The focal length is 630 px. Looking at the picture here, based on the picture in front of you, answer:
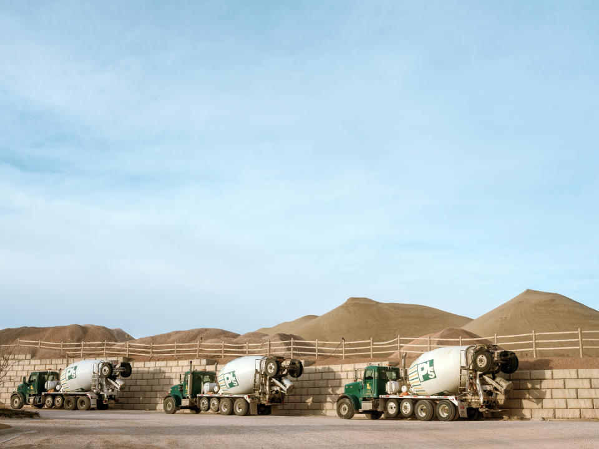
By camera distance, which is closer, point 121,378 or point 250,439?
point 250,439

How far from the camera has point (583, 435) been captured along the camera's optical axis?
56.8 feet

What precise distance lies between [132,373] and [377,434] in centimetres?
2832

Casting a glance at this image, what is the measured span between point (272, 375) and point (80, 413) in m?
10.3

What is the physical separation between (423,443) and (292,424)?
8.13 m

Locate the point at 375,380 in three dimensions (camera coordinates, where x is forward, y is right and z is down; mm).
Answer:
(27812, 3337, 6852)

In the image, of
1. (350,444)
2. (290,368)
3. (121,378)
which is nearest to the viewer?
(350,444)

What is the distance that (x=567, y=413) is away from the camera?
26.0 metres

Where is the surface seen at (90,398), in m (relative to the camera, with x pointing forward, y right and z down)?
(37.94, -12.53, 10.47)

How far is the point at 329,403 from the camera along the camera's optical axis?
32844mm

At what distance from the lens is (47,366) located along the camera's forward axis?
4712 cm

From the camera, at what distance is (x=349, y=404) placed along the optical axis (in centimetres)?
2850

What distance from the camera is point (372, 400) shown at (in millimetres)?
27703

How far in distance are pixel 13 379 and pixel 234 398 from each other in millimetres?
24877

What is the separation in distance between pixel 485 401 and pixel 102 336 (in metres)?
63.0

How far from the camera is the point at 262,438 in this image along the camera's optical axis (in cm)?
1623

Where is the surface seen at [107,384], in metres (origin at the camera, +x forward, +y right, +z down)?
(38.84, -11.83, 9.84)

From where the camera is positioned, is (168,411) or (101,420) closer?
(101,420)

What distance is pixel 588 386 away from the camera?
1029 inches

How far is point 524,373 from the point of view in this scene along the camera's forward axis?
90.2ft

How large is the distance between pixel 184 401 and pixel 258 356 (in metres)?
5.02

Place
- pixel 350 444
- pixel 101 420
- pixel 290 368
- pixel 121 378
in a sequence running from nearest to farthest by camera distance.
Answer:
pixel 350 444 → pixel 101 420 → pixel 290 368 → pixel 121 378

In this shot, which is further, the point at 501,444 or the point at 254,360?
the point at 254,360
